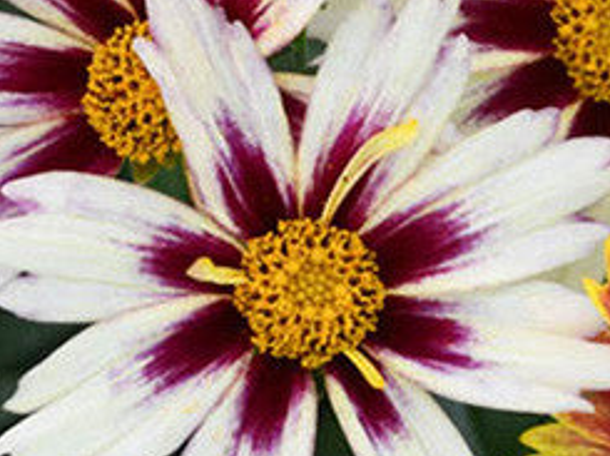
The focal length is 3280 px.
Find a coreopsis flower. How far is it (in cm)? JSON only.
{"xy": [58, 28], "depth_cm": 27.2}
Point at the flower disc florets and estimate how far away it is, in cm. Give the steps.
Location: (309, 292)
Edges: (240, 282), (382, 305)
Size in the image = √((382 - 240)² + (305 - 282)²) = 144 px
Physical size ≈ 1.1 cm
Depth = focal length · physical size / size in the image = 3280 · 1.1 / 144 = 25.1 cm
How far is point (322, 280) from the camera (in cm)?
25.9
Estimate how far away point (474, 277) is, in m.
0.254
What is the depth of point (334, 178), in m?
0.260
